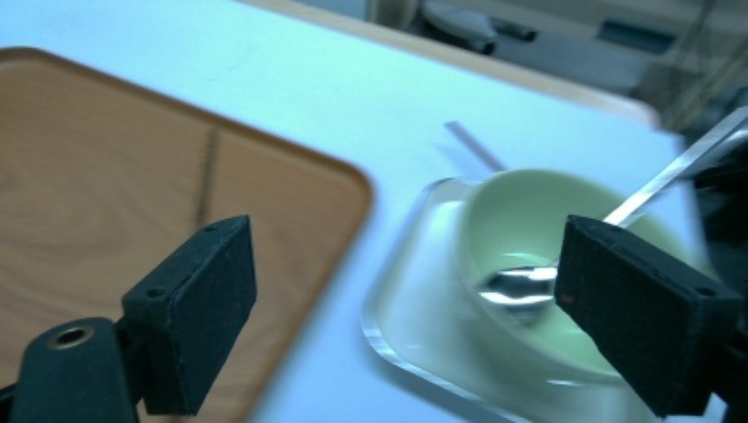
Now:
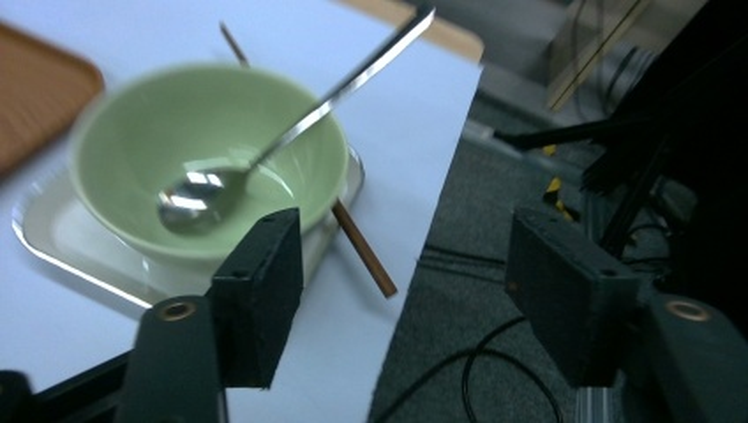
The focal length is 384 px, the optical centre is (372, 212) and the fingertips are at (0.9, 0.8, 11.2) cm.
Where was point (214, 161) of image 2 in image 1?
[520, 256]
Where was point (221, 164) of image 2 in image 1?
[528, 260]
